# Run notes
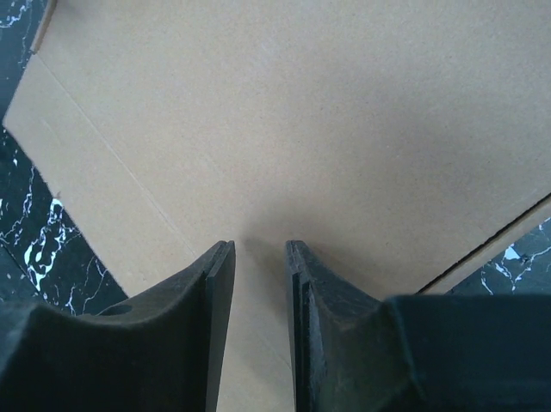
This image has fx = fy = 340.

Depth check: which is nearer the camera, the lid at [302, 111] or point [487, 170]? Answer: Point [487, 170]
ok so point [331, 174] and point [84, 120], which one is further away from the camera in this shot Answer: Point [84, 120]
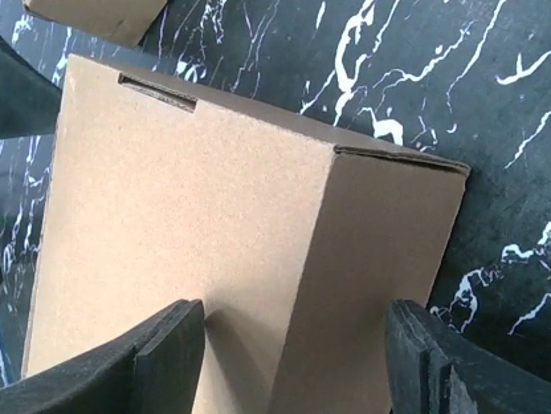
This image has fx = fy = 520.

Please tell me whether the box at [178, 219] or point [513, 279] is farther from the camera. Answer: The box at [178, 219]
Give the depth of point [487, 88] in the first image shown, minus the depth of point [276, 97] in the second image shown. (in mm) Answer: -118 millimetres
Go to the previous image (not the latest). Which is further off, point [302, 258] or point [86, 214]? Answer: Point [86, 214]
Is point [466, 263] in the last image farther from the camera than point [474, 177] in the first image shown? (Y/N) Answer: Y
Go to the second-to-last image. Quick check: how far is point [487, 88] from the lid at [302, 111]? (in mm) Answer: 67 millimetres
